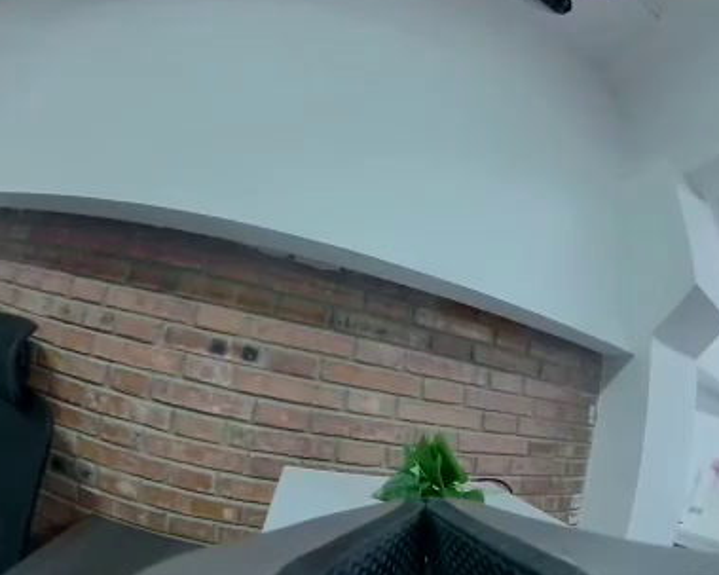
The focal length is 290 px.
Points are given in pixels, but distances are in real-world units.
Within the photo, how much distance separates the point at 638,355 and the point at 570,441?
35.7cm

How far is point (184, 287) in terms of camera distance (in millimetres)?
623

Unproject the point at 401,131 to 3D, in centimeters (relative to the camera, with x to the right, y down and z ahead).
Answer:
(8.7, -38.1, 68.5)

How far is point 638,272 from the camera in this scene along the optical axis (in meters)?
0.695

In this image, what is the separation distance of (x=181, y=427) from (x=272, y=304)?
1.069 ft

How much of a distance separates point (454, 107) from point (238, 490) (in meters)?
1.091

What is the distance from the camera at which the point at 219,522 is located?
1.521ft

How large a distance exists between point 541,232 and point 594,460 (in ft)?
2.476

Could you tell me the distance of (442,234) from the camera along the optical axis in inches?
23.97

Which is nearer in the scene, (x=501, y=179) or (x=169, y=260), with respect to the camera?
(x=169, y=260)

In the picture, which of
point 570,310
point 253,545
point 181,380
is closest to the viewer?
point 253,545

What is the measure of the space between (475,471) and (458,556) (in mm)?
680

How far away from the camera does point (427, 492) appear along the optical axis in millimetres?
290

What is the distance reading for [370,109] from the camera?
0.695m

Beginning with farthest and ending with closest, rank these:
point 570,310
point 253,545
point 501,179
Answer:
point 501,179 > point 570,310 > point 253,545

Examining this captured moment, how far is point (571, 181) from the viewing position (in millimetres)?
778

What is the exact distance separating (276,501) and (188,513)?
36.8 centimetres

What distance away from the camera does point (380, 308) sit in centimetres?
67.3

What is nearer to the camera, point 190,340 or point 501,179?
point 190,340

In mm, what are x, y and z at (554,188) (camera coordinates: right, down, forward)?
(559, -328, 743)

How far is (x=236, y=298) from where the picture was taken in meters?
0.631

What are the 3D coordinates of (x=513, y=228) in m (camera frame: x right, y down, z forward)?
(0.368, -0.161, 0.654)

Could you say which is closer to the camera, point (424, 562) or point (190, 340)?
point (424, 562)
